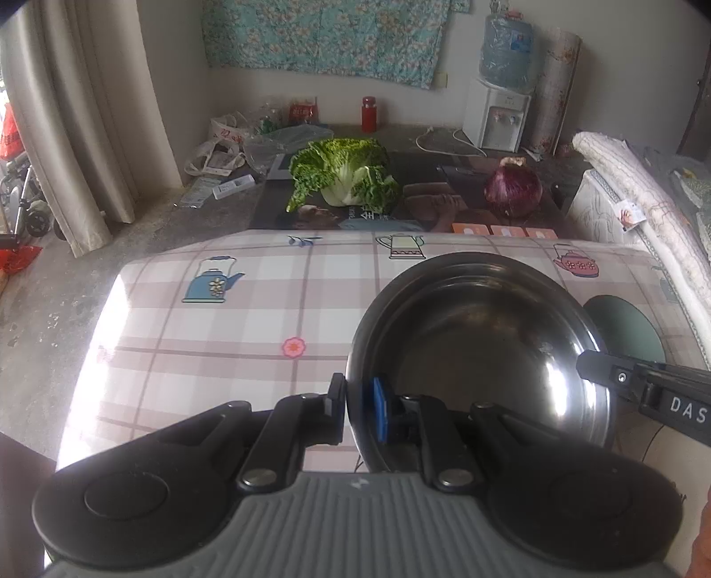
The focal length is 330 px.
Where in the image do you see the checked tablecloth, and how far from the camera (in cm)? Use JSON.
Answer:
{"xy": [222, 338], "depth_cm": 29.5}

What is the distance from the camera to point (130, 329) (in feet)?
0.982

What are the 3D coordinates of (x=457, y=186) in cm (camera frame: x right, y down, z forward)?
(17.6, -20.6, 54.8)

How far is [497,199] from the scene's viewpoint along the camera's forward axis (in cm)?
46.7

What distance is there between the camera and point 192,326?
302mm

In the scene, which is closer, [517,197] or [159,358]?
[159,358]

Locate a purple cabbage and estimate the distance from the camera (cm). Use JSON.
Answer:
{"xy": [513, 186], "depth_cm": 44.2}

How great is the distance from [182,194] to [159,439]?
1.563m

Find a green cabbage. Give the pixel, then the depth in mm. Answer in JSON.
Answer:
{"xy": [347, 175], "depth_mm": 450}

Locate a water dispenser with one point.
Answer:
(497, 115)

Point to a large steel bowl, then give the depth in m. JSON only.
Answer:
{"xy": [480, 338], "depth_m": 0.191}

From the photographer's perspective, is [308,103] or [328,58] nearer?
[328,58]

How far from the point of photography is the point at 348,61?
1413mm

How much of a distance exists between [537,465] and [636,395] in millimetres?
134

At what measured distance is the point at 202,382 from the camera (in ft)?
0.869

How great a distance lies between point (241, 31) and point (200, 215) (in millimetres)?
1039

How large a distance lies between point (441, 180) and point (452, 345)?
45.5cm

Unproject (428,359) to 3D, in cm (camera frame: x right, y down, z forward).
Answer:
(4.0, 3.2, 18.4)

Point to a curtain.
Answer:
(76,133)

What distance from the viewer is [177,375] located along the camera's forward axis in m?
0.268

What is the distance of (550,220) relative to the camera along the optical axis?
49.6 centimetres

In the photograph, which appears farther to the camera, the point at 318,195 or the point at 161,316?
the point at 318,195

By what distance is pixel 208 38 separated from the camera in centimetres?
121.3
